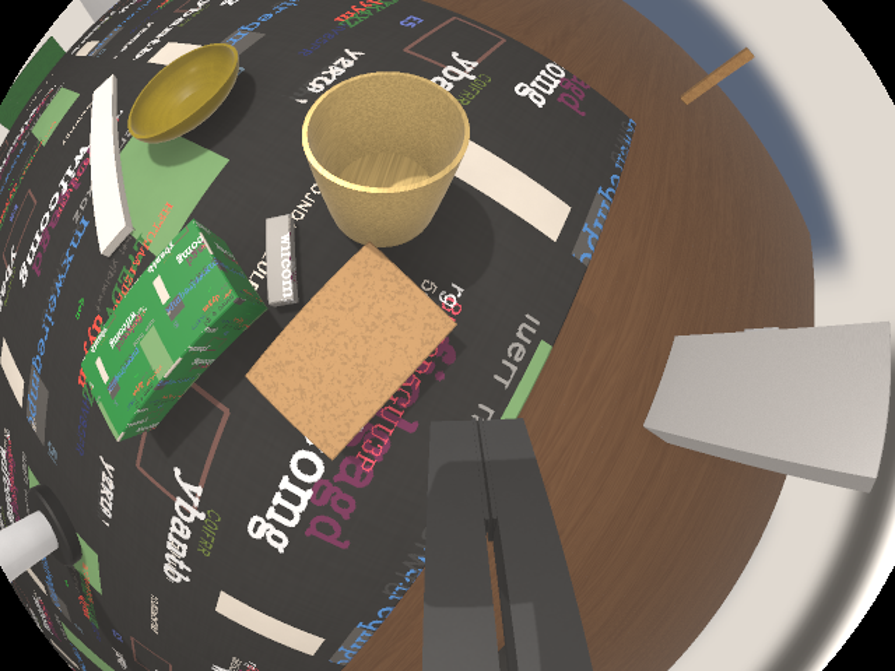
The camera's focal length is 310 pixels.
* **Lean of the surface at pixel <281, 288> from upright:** 90°
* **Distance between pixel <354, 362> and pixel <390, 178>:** 11.1 cm
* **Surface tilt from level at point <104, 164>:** 0°
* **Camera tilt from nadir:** 12°
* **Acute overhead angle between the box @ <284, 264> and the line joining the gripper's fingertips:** 82°
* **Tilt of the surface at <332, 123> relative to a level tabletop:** 89°
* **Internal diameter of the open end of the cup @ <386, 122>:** 6.5 cm
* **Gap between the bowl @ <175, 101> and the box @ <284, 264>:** 10.4 cm
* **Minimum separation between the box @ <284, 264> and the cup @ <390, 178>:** 2.2 cm
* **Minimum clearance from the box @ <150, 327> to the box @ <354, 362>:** 2.3 cm
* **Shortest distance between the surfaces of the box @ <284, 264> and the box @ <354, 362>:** 1.1 cm
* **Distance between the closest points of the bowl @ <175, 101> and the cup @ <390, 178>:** 11.0 cm
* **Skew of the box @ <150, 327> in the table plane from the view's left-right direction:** 40°
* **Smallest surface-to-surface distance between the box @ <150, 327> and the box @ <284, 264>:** 0.4 cm
